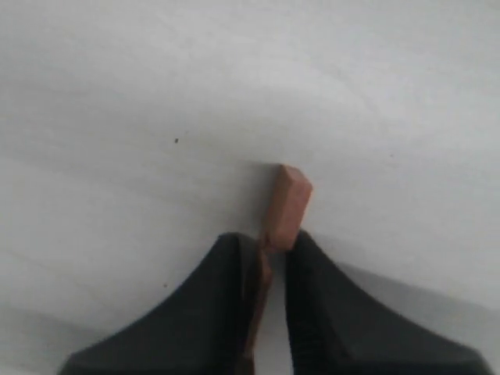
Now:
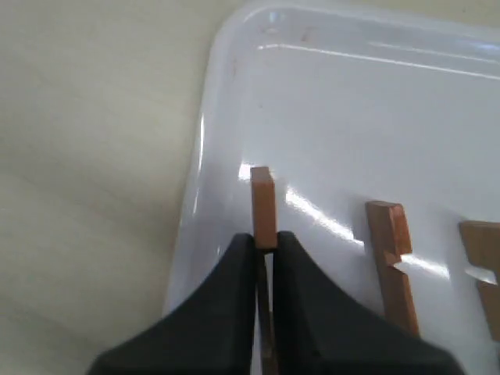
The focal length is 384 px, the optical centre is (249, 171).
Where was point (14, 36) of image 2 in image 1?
out of view
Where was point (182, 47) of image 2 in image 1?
out of view
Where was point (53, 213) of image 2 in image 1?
out of view
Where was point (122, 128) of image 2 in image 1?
out of view
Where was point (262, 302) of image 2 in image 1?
on the gripper
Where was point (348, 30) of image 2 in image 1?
out of view
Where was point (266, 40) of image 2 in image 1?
out of view
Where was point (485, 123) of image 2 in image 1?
out of view
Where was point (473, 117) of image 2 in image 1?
out of view
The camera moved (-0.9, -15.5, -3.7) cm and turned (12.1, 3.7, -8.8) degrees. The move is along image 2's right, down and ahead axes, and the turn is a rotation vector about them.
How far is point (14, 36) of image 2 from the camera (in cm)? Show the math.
In image 1: out of view, so can't triangulate
Estimated depth ≈ 16.7 cm
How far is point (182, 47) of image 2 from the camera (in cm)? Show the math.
In image 1: out of view, so can't triangulate
Estimated depth ≈ 17.0 cm
